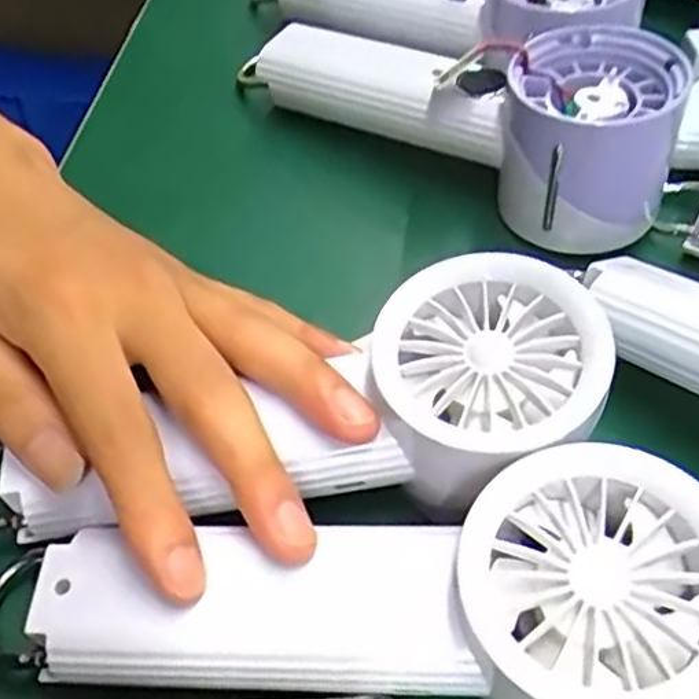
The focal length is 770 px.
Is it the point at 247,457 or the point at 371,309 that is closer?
the point at 247,457

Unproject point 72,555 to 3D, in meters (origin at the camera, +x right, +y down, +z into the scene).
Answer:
(-0.075, 0.056, 0.208)

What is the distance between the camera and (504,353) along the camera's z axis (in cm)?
20.9

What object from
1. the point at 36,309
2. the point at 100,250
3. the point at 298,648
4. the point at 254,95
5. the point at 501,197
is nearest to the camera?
the point at 298,648

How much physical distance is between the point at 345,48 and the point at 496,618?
250 mm

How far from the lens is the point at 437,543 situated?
202mm

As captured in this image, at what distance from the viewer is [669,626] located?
0.557 feet

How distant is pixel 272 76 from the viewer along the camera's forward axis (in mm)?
334

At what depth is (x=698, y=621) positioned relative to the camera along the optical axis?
0.169 metres

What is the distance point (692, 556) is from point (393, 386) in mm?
82

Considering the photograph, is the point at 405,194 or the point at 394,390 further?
the point at 405,194

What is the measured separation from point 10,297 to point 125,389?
0.042 meters

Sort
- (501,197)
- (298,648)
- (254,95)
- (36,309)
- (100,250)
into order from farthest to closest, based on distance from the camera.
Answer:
(254,95) → (501,197) → (100,250) → (36,309) → (298,648)

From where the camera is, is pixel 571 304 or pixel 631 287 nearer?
pixel 571 304

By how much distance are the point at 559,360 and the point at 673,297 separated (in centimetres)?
6.5

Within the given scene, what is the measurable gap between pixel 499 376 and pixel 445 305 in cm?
2.7

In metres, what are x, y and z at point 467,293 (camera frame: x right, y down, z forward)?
(0.034, -0.016, 0.222)

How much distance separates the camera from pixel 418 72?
312mm

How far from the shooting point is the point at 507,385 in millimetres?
208

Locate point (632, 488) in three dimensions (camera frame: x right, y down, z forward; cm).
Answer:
(6.9, 3.4, 18.9)

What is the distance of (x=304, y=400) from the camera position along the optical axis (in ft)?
0.702

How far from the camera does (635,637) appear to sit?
170mm

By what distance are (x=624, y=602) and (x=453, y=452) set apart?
52 millimetres
